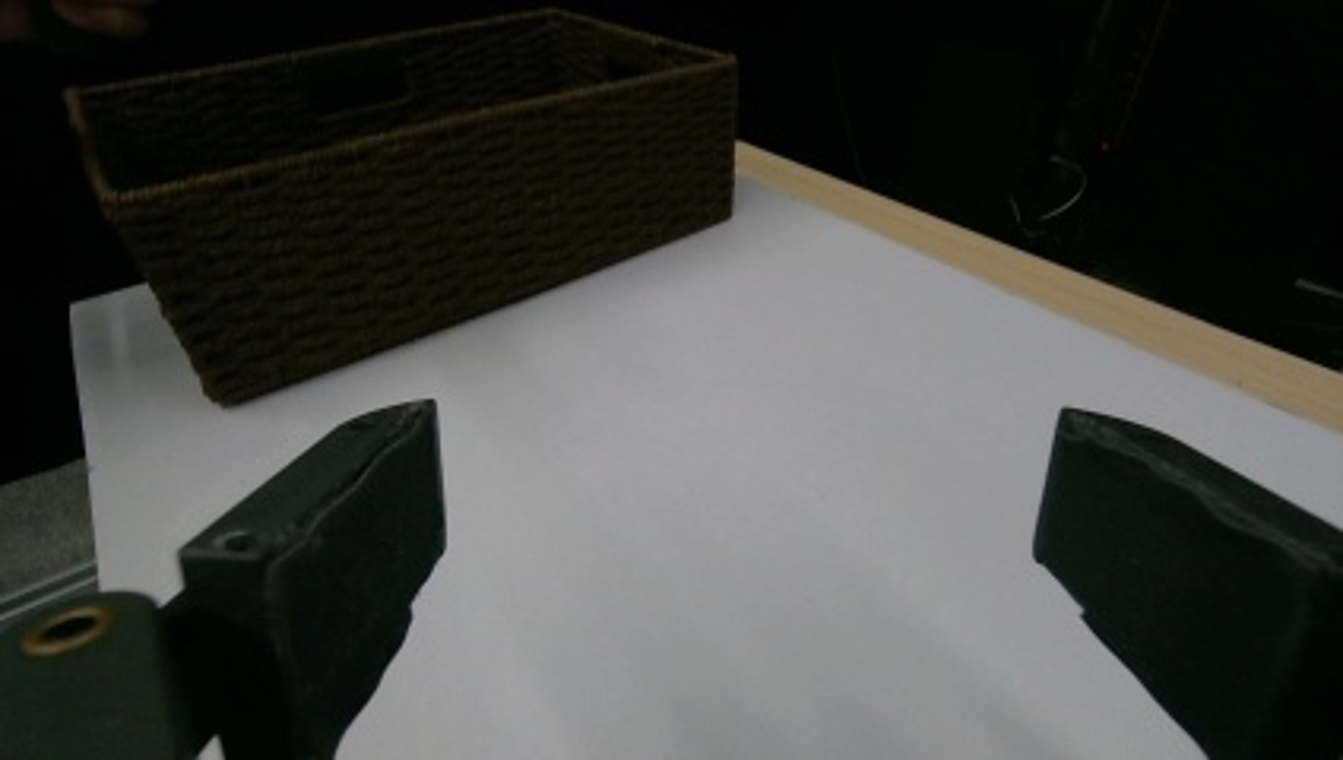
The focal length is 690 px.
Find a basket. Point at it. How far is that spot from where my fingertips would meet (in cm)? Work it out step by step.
Where the fingertips would meet: at (724, 419), depth: about 11.2 cm
Basket: at (413, 207), depth: about 38.2 cm
Ahead = object depth - fingertip depth = 38.2 - 11.2 = 27.0 cm
Right of the fingertips: about -15.2 cm
Down from the fingertips: about -10.2 cm
Distance = sqrt(ahead^2 + right^2 + down^2) = sqrt(27.0^2 + (-15.2)^2 + (-10.2)^2) = 32.6 cm
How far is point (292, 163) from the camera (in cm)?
33.8
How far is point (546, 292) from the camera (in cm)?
46.7
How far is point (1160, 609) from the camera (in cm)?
7.2
